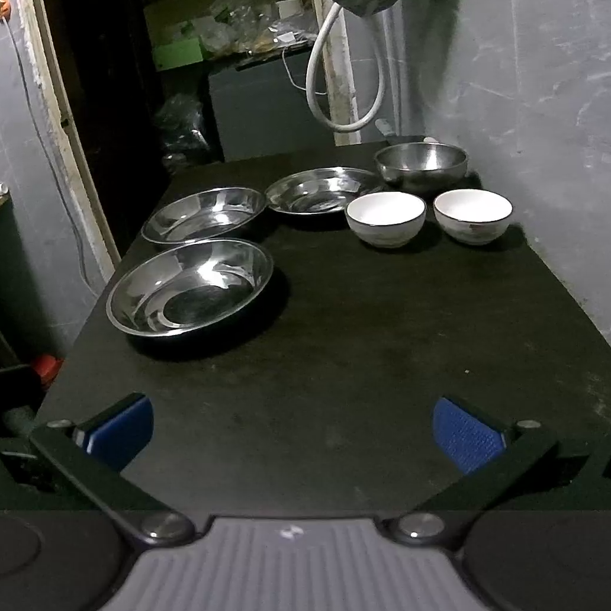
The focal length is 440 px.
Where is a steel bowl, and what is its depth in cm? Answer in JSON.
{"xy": [190, 288], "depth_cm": 43.7}
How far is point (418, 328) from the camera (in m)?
0.346
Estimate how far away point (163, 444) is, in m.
0.283
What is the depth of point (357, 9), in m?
0.611
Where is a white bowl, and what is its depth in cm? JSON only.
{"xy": [391, 229], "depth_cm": 42.3}
